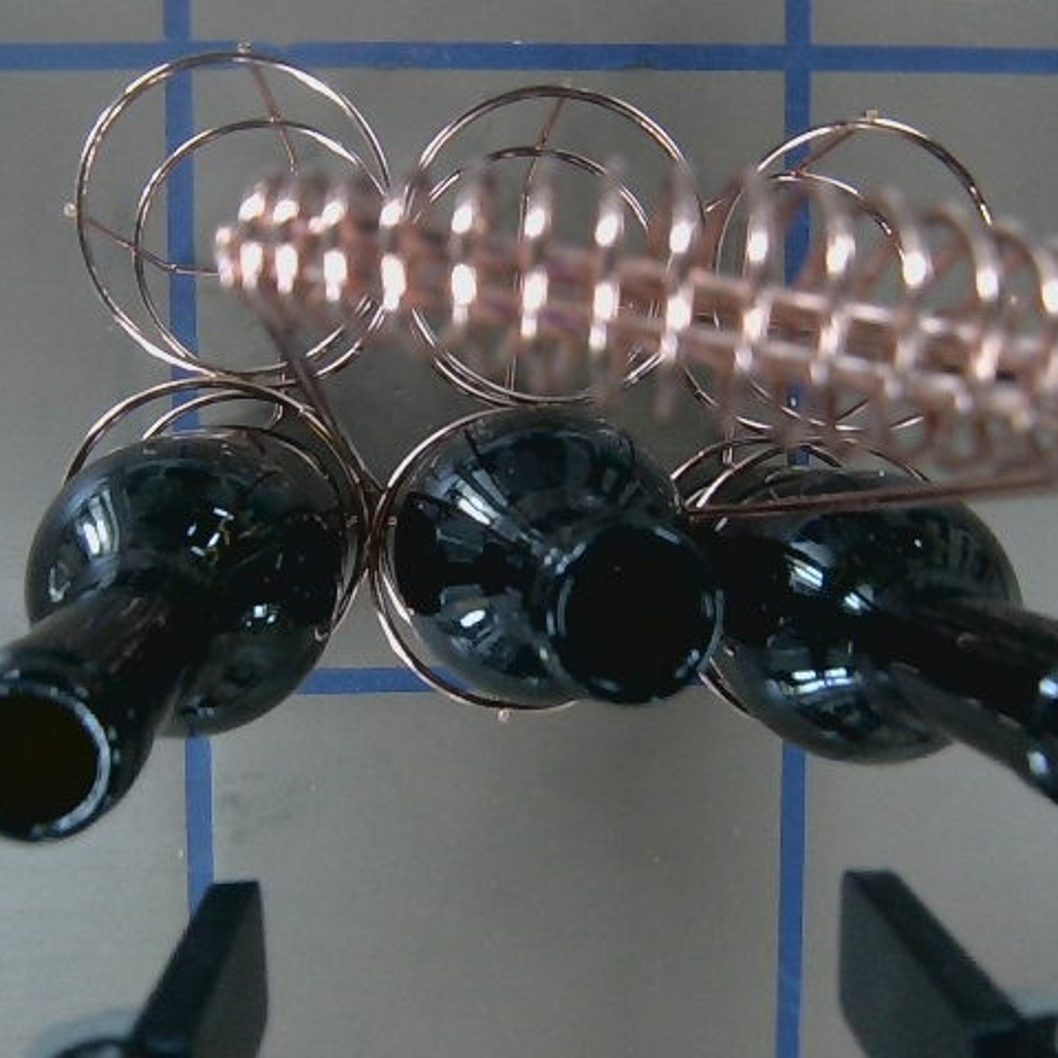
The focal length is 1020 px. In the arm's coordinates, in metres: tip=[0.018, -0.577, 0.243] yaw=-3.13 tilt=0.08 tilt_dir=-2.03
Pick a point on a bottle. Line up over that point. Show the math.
Bottle: at (545, 571)
Spot straight below the gripper: (480, 666)
Gap right in the picture ≈ 0.001 m
Gap up in the picture ≈ 0.052 m
Picture right, in the arm's axes = (cos(yaw), sin(yaw)) = (cos(-3.13), sin(-3.13)) = (-1.000, -0.012)
Picture up, in the arm's axes = (-sin(yaw), cos(yaw)) = (0.012, -1.000)
Move = gap right × picture right + gap up × picture up = 0.001 × (-1.000, -0.012) + 0.052 × (0.012, -1.000) = (0.000, -0.052) m
Goal = tip + move = (0.018, -0.577) + (0.000, -0.052) = (0.018, -0.629) m
Distance to move = √(0.000² + (-0.052)²) = 0.052 m
Lined up to begin with (within 0.02 m)? 0.052 ≥ 0.02, so no
